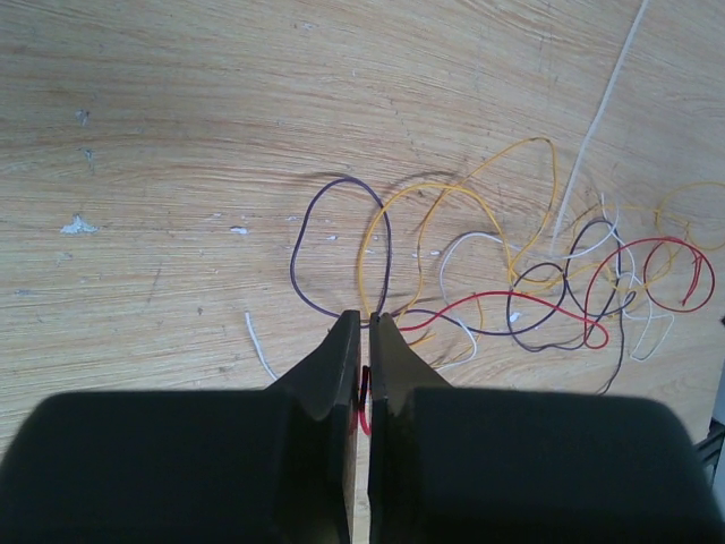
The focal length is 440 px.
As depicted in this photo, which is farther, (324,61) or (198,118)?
(324,61)

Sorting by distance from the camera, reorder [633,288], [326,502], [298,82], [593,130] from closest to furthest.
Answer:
[326,502], [298,82], [593,130], [633,288]

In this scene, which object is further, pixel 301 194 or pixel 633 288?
pixel 633 288

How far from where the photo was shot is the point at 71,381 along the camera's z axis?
0.19 metres

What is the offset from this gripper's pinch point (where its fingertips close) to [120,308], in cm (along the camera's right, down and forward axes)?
(-10.0, -0.2, 4.4)

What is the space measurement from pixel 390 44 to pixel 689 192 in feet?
1.40

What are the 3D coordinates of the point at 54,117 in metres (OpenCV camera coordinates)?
(-0.118, -0.059, 0.168)

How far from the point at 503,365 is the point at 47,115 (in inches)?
12.99

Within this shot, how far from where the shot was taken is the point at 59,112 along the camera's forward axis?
0.552 feet

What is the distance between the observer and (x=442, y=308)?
305 millimetres

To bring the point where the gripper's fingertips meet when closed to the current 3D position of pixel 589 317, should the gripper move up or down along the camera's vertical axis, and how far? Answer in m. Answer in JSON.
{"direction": "down", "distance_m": 0.025}

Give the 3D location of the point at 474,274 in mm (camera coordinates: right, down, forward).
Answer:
(79, 1, 316)

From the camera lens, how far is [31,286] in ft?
0.57

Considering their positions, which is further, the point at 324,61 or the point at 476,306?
the point at 476,306

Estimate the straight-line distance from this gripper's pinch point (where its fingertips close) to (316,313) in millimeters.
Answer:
102

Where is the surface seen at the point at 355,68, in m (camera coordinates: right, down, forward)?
(-0.004, -0.108, 0.234)

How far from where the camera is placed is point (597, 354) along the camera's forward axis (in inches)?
17.41

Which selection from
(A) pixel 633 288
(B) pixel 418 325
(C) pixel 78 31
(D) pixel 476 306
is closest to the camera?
(C) pixel 78 31

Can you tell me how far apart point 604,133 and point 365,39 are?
248mm

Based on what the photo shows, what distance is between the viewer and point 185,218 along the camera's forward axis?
201 millimetres

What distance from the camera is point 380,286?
0.27m

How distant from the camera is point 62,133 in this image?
0.17m

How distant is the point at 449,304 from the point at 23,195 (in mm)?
241

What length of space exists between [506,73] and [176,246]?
0.785 feet

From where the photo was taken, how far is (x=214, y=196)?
206mm

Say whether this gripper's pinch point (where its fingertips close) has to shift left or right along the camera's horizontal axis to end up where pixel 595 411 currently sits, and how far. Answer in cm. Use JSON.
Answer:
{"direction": "right", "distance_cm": 2.4}

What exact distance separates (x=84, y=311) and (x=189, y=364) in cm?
5.3
